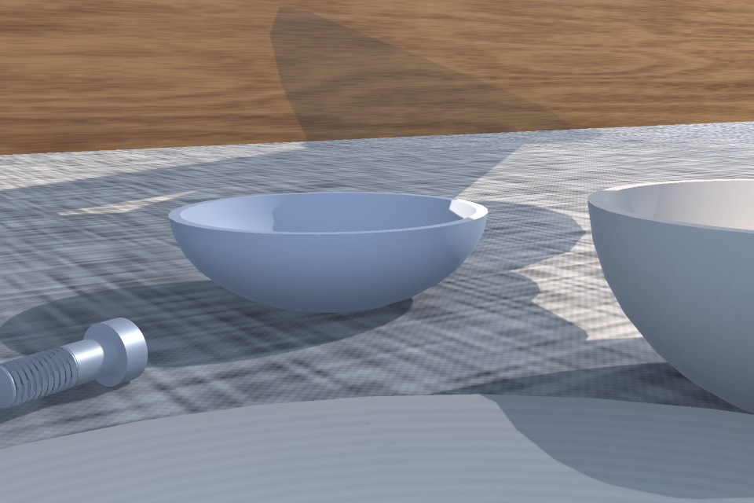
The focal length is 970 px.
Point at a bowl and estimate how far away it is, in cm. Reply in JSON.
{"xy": [328, 256], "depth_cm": 21.8}
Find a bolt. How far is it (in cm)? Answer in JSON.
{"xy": [76, 363], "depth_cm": 17.5}
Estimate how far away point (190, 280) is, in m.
0.285
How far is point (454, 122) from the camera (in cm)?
103.4
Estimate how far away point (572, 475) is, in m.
0.114
